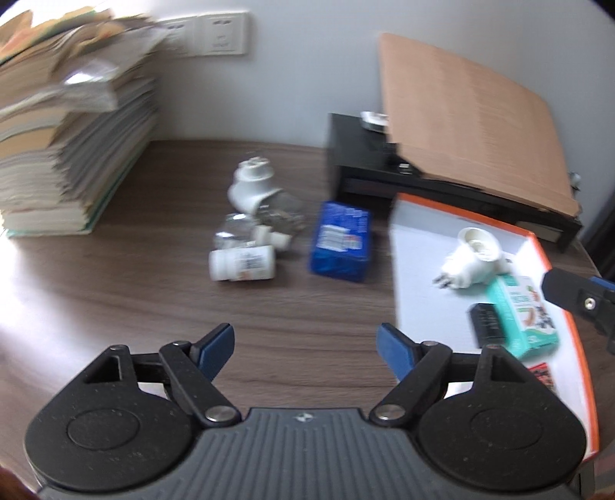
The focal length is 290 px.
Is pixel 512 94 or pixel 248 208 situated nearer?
pixel 248 208

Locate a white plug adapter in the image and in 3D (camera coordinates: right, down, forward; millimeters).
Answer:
[253,188], at (-60, -85, 318)

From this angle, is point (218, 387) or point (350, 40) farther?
point (350, 40)

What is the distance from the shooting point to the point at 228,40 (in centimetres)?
36.3

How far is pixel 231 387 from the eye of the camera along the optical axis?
212 mm

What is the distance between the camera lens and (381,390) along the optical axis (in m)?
0.22

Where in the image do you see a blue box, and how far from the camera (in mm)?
[340,242], 293 mm

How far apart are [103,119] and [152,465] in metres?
0.41

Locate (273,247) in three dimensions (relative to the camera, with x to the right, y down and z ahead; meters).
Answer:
(-0.034, -0.016, 0.298)

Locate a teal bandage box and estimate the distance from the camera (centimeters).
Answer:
(522,311), 25.1 centimeters

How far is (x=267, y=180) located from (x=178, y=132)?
319 millimetres

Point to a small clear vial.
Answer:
[246,234]

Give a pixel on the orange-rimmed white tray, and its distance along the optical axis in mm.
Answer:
(415, 292), 298 mm

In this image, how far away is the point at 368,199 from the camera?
0.41 metres

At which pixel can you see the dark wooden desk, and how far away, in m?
[115,292], 0.254 m

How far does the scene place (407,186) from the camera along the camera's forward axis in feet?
1.11

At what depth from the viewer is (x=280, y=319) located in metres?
0.26

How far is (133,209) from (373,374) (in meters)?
0.36

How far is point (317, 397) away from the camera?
21.5 centimetres

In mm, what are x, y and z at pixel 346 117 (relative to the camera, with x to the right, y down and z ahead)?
(67, -241, 432)

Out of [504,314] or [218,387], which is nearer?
[218,387]

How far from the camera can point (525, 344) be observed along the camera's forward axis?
0.23 meters

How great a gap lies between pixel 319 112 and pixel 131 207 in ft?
1.17
